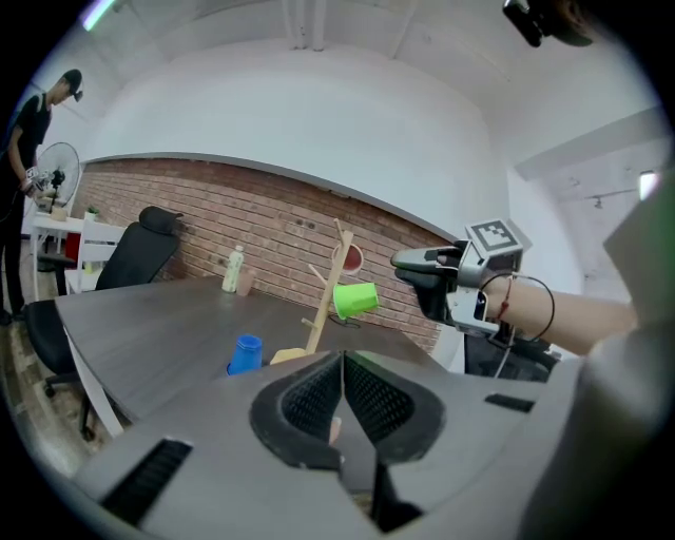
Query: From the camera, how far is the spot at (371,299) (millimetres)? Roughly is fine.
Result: Around 295 mm.
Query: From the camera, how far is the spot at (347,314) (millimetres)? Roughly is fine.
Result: Around 298 mm.
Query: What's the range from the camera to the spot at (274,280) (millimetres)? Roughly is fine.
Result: That's 870 mm.
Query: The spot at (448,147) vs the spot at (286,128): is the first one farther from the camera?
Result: Yes.
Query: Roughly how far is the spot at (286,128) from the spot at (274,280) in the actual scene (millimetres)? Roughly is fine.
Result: Just about 894 mm.
